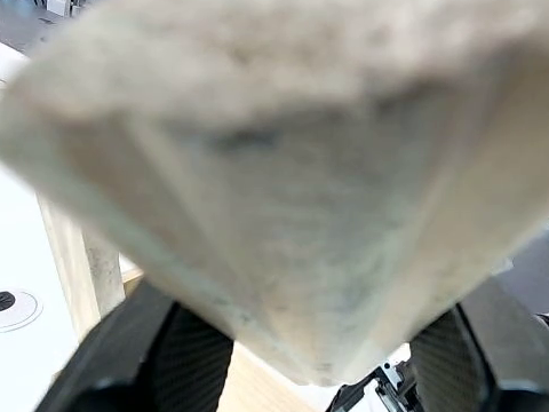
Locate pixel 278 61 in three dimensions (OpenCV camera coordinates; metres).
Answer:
(0.001, -0.017, 0.040)

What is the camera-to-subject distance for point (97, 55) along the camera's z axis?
44 mm

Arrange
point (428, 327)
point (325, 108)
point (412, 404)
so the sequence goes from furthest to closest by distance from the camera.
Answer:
point (412, 404) > point (428, 327) > point (325, 108)

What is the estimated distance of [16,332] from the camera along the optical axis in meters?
0.354

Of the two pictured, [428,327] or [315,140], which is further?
[428,327]

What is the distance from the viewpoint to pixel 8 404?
0.297 m

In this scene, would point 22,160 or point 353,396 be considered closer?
point 22,160

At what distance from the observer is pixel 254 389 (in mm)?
360

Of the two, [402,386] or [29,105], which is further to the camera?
[402,386]

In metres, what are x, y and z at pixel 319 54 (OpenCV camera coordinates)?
(0.005, -0.017, 0.039)

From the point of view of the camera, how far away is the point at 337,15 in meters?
0.039

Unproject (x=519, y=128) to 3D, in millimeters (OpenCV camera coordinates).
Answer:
(28, -9, 37)

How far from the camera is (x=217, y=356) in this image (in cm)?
7.8

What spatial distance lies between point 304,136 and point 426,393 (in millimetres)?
63

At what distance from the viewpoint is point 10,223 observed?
0.483m

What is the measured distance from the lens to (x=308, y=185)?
0.043m

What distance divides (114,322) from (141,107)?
39 mm

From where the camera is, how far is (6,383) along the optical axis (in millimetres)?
311

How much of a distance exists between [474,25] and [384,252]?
3.1cm

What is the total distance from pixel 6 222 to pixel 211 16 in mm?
552

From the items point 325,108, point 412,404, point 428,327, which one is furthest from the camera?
point 412,404

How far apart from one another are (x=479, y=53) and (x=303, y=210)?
1.06 inches

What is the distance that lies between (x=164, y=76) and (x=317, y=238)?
28 mm
